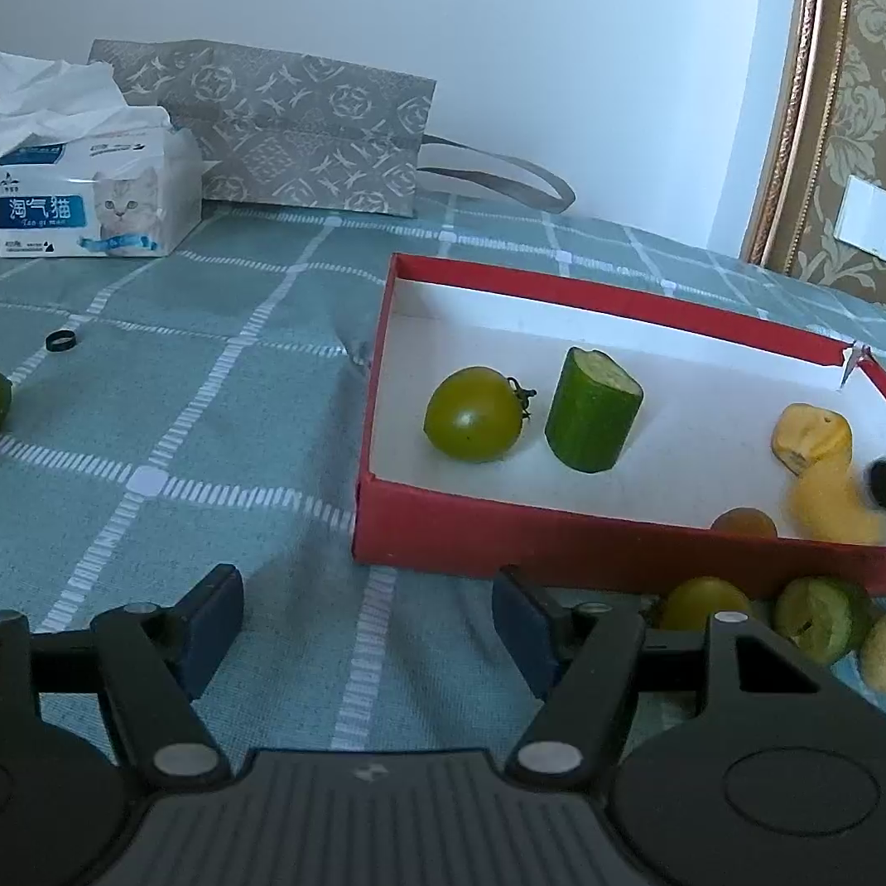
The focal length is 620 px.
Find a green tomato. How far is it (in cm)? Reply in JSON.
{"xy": [479, 410], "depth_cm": 21.5}
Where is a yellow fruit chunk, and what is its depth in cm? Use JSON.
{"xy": [805, 435], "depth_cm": 24.7}
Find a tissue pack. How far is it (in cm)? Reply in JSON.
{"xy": [119, 193], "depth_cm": 34.3}
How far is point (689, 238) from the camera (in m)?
0.733
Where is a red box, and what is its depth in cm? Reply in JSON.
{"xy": [409, 526], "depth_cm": 17.5}
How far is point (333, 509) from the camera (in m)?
0.205
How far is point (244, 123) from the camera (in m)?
0.441
